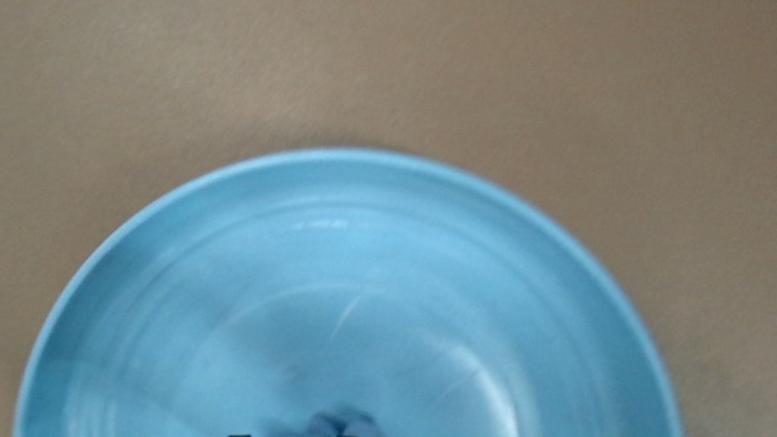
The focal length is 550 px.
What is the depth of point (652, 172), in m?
0.173
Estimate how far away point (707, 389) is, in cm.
17.8
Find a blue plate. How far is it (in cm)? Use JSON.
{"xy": [298, 285], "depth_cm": 17.7}
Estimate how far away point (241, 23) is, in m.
0.178
